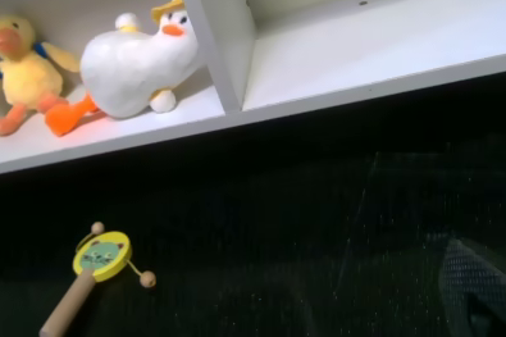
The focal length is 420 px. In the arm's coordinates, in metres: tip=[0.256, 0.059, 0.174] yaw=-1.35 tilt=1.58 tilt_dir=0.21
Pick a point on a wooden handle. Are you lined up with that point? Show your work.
Wooden handle: pixel (69, 304)
Going straight down, the gripper lands: below the picture
Gap right in the picture ≈ -0.163 m
Gap up in the picture ≈ 0.136 m
Picture right, in the arm's axes = (cos(yaw), sin(yaw)) = (cos(-1.35), sin(-1.35)) = (0.219, -0.976)
Picture up, in the arm's axes = (-sin(yaw), cos(yaw)) = (0.976, 0.219)
Move = gap right × picture right + gap up × picture up = -0.163 × (0.219, -0.976) + 0.136 × (0.976, 0.219) = (0.097, 0.189) m
Goal = tip + move = (0.256, 0.059) + (0.097, 0.189) = (0.353, 0.248) m
Length of the move = √(0.097² + 0.189²) = 0.212 m
Lined up (within 0.02 m)? 0.212 ≥ 0.02, so no
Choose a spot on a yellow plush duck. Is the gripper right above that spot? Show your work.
Yellow plush duck: pixel (18, 69)
Going straight down, the gripper lands: below the picture
Gap right in the picture ≈ -0.222 m
Gap up in the picture ≈ 0.351 m
Picture right, in the arm's axes = (cos(yaw), sin(yaw)) = (cos(-1.35), sin(-1.35)) = (0.219, -0.976)
Picture up, in the arm's axes = (-sin(yaw), cos(yaw)) = (0.976, 0.219)
Move = gap right × picture right + gap up × picture up = -0.222 × (0.219, -0.976) + 0.351 × (0.976, 0.219) = (0.294, 0.294) m
Goal = tip + move = (0.256, 0.059) + (0.294, 0.294) = (0.550, 0.353) m
Length of the move = √(0.294² + 0.294²) = 0.416 m
Lined up (within 0.02 m)? 0.416 ≥ 0.02, so no
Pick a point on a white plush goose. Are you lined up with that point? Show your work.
White plush goose: pixel (133, 65)
Going straight down, the gripper lands: below the picture
Gap right in the picture ≈ -0.070 m
Gap up in the picture ≈ 0.247 m
Picture right, in the arm's axes = (cos(yaw), sin(yaw)) = (cos(-1.35), sin(-1.35)) = (0.219, -0.976)
Picture up, in the arm's axes = (-sin(yaw), cos(yaw)) = (0.976, 0.219)
Move = gap right × picture right + gap up × picture up = -0.070 × (0.219, -0.976) + 0.247 × (0.976, 0.219) = (0.226, 0.122) m
Goal = tip + move = (0.256, 0.059) + (0.226, 0.122) = (0.482, 0.181) m
Length of the move = √(0.226² + 0.122²) = 0.257 m
Lined up (within 0.02 m)? 0.257 ≥ 0.02, so no
